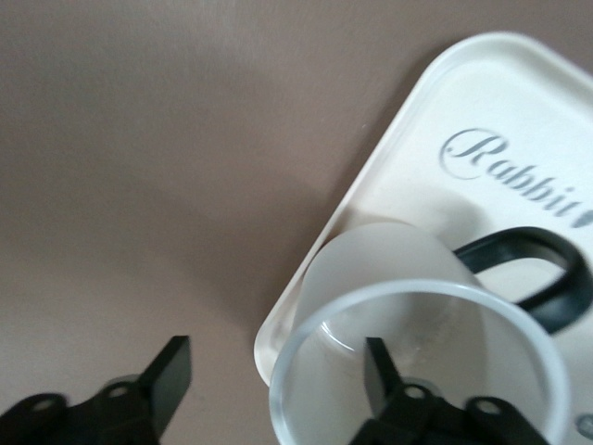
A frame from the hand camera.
Would the tray located at (485, 152) appear on the right or left if this photo were shown unmirrored?
A: left B: right
B
To centre the tray located at (485, 152) in view, should the wrist camera pan right or left?
A: left B: right
B
